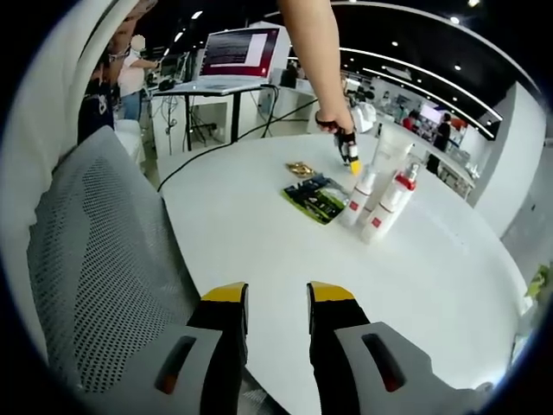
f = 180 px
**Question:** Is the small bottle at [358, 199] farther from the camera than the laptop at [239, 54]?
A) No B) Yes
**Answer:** A) No

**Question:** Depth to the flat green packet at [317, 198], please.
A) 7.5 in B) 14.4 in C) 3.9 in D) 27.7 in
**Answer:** B) 14.4 in

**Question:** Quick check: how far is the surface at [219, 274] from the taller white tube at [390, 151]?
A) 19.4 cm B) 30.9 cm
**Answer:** B) 30.9 cm

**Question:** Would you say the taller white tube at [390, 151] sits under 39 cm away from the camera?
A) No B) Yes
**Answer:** B) Yes

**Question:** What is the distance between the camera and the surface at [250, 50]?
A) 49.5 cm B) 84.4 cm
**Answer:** A) 49.5 cm

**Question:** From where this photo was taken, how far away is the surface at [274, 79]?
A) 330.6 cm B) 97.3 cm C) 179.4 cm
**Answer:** A) 330.6 cm

